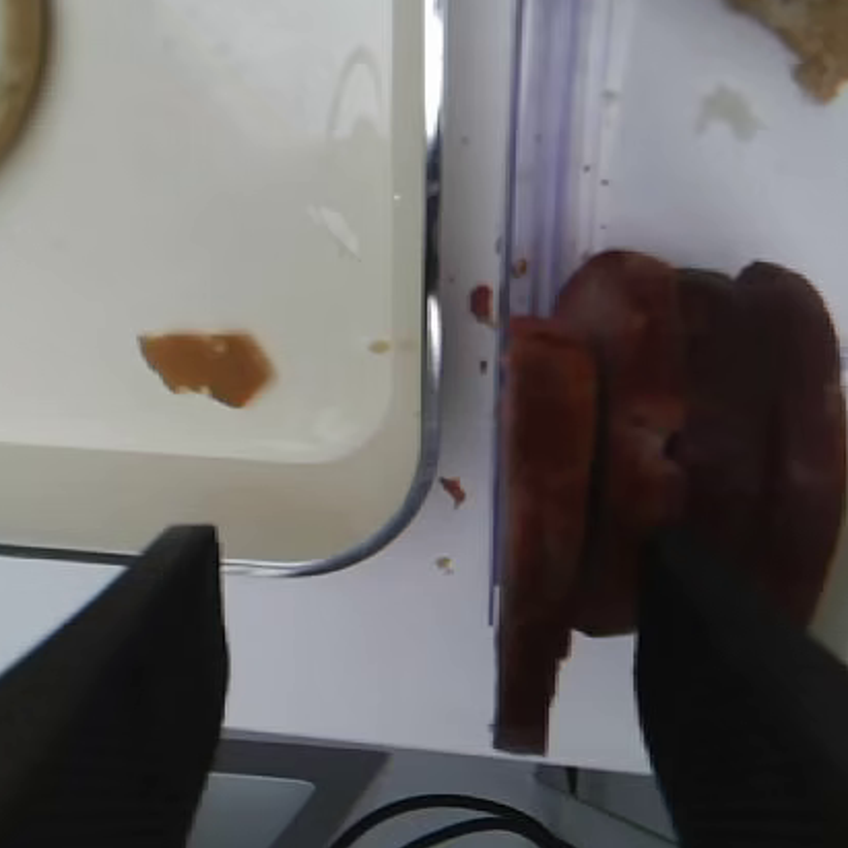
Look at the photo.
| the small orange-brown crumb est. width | 1.3 cm. |
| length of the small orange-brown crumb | 2.4 cm. |
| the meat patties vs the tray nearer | The meat patties. |
